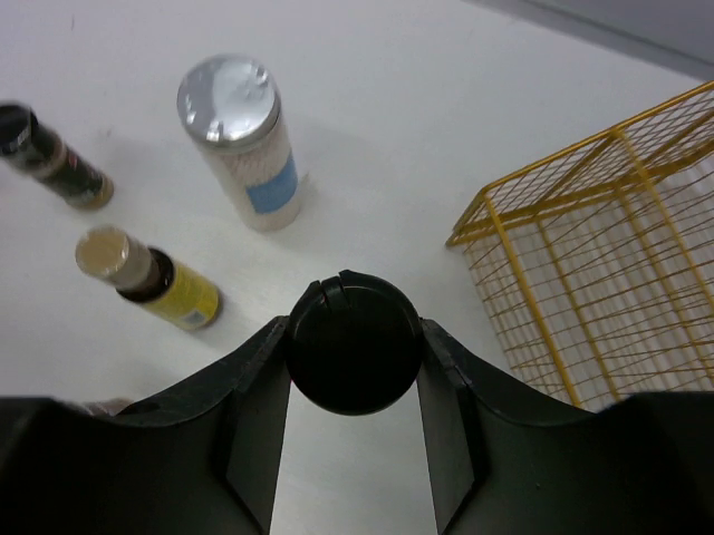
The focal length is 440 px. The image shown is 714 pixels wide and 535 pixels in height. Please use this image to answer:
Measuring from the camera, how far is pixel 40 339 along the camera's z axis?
0.353 meters

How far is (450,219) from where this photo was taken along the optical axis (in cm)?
39.5

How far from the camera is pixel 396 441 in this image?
1.122 ft

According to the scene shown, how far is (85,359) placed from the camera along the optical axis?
35.0cm

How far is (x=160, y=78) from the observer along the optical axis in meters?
0.424

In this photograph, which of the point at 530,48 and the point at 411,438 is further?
the point at 530,48

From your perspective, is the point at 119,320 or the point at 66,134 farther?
the point at 66,134

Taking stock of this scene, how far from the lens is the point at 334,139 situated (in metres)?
0.412

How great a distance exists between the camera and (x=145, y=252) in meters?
0.239

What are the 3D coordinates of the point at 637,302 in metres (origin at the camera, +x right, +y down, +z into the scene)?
(0.246, 0.032, 0.377)

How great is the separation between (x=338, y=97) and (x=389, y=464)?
33.1 cm

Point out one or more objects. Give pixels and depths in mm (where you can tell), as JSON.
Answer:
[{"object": "wide jar", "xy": [248, 151], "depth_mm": 257}, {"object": "wire basket", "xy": [580, 268]}, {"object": "black-capped jar", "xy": [355, 362], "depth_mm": 132}, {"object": "slim bottle", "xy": [156, 279], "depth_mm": 257}]

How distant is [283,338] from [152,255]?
0.159 metres

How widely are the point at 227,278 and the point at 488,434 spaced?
0.334 metres

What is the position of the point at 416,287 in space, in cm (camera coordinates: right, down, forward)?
(5.4, 1.8, 37.6)

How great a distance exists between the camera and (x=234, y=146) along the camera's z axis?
0.250 metres

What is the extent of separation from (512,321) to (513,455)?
339 millimetres

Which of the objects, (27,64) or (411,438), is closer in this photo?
(411,438)
